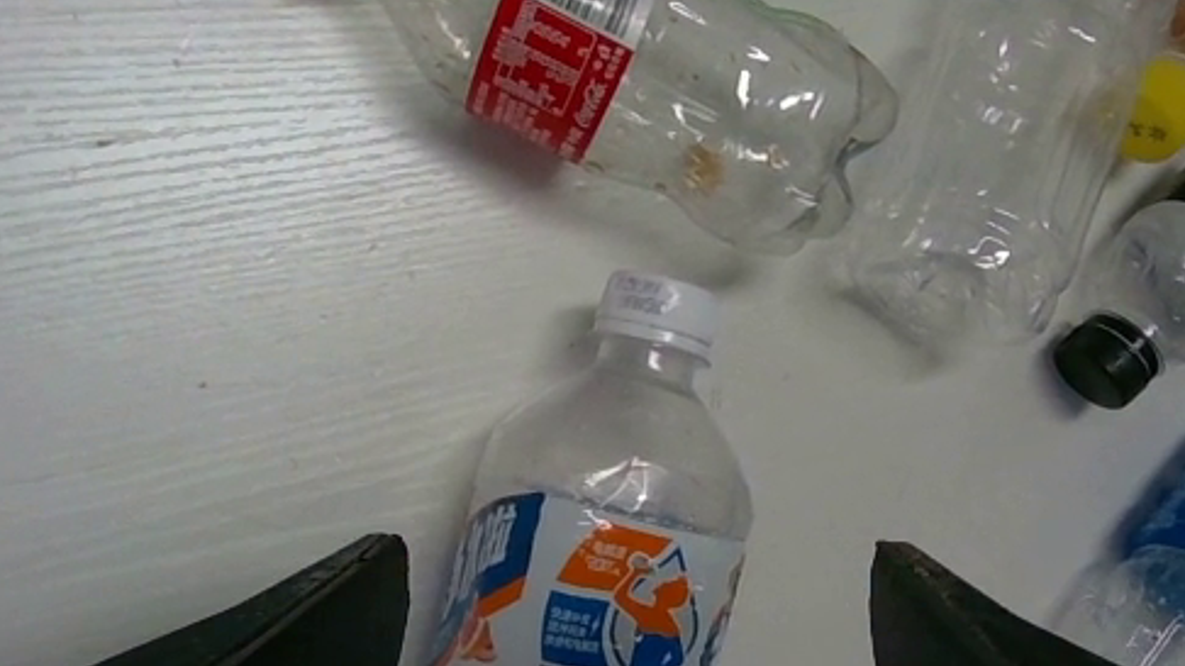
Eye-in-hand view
If I tell a helper to swap the white cap near 657,308 with the black cap near 1108,357, in which direction would they carry the black cap near 1108,357 across the image, left or right?
left
Using column numbers that increase to the right, is the column of the white cap near 657,308 the smaller number compared with the black cap near 1108,357?
yes
